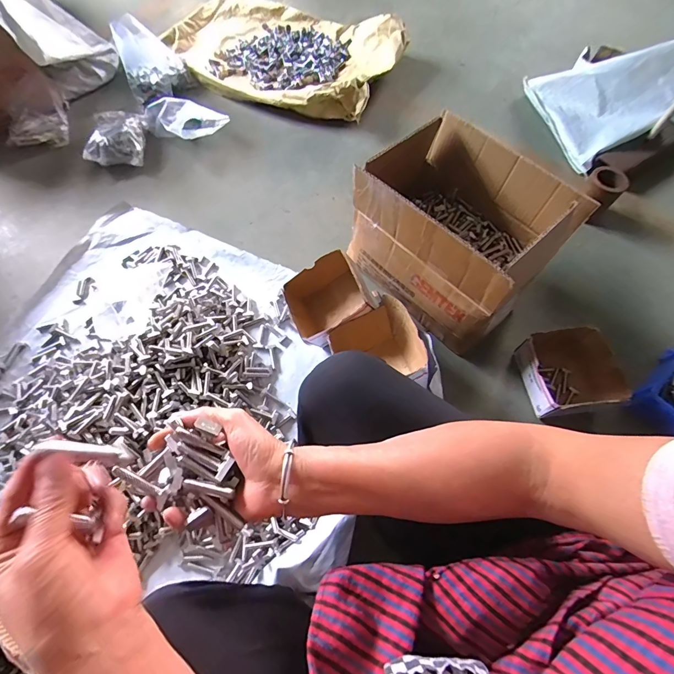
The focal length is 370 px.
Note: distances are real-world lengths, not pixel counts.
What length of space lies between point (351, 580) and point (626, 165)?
113.8 cm

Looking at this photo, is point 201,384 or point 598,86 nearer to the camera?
point 201,384

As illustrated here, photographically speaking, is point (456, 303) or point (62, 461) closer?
point (62, 461)

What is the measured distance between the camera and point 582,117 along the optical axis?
97.8cm

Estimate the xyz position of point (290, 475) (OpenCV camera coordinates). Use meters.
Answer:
(-0.038, 0.112, 0.298)

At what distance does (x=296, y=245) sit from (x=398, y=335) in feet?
1.124

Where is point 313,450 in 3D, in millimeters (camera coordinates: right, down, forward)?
(-21, 98, 318)

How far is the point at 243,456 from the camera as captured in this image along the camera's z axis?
11.99 inches

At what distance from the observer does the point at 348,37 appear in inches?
47.36

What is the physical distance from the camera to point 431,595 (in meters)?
0.296

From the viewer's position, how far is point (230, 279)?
0.844m

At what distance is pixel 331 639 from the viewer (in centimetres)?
25.8

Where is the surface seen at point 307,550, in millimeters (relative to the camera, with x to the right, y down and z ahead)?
(-46, 330, 569)

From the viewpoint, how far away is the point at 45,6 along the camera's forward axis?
41.83 inches

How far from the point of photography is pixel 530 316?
83.5 cm

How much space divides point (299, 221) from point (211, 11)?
3.315 feet

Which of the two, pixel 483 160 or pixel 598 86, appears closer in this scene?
pixel 483 160

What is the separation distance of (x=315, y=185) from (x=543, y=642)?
102.6cm

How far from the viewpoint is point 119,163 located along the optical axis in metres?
0.964

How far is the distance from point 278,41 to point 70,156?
2.450ft

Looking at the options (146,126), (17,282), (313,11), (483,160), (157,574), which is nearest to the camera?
(157,574)

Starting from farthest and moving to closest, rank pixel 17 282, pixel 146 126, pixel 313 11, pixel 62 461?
pixel 313 11 > pixel 146 126 > pixel 17 282 > pixel 62 461

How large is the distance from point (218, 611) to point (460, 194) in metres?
0.791
